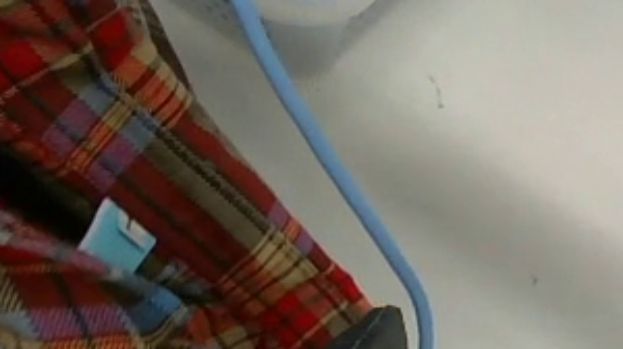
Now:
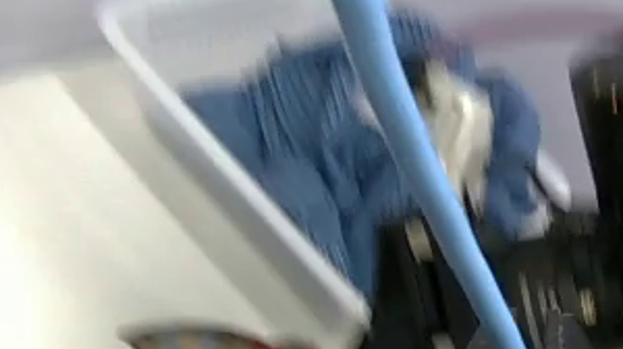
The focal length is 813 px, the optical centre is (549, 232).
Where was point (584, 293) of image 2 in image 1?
out of view
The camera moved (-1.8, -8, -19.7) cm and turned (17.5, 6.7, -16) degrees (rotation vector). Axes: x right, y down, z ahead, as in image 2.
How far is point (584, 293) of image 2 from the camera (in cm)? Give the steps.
Match in image 1: out of view, so can't triangulate
Depth by eye ≈ 30.8 cm
